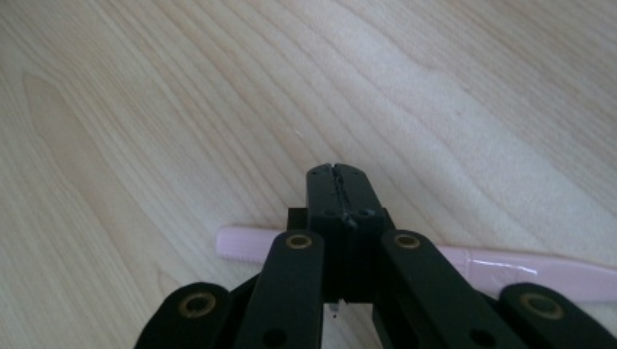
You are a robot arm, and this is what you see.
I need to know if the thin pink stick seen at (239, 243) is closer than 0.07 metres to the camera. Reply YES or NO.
NO
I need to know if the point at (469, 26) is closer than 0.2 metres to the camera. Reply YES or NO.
YES
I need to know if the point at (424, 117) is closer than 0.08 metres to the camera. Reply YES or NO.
NO
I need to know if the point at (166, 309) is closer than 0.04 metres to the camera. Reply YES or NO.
NO
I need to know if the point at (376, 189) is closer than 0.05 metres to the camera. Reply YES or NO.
NO
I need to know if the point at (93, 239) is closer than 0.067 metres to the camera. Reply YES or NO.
NO
